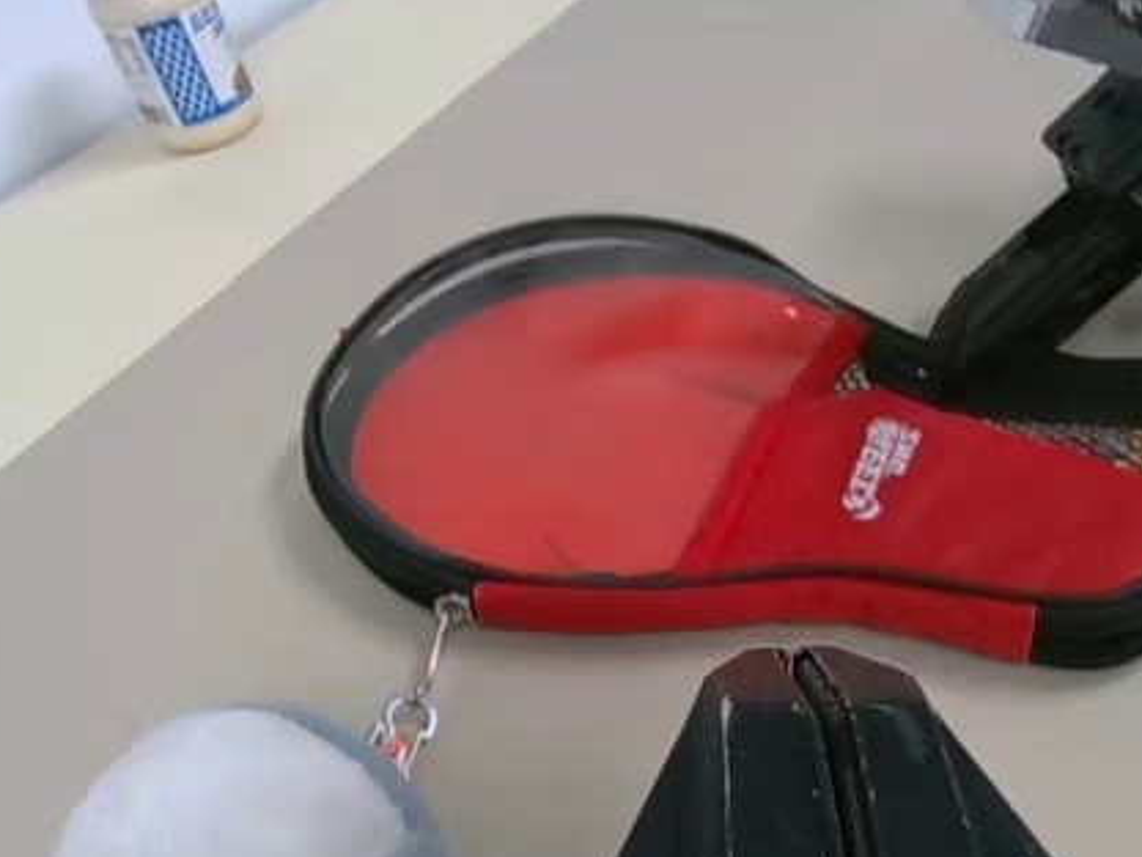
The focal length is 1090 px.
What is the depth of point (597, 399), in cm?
34.7
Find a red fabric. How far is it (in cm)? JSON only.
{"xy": [992, 627], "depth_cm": 27.1}
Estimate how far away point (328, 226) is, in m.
0.476
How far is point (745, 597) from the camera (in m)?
0.284
